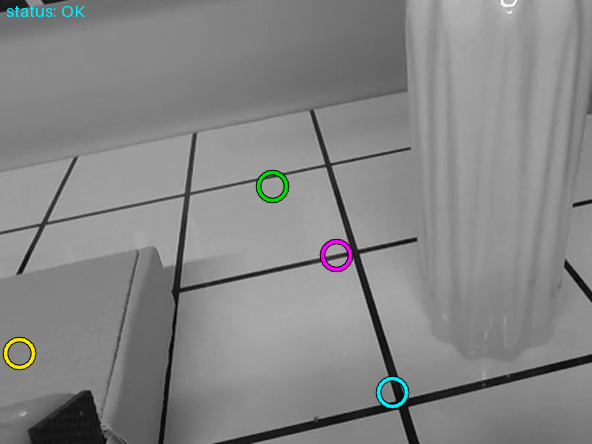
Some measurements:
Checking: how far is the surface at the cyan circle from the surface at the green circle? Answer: 18.5 cm
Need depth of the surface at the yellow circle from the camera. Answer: 21.7 cm
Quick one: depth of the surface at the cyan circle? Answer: 21.9 cm
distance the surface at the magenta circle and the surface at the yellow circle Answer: 15.5 cm
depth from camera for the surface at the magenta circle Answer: 29.6 cm
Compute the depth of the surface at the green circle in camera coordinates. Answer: 36.8 cm
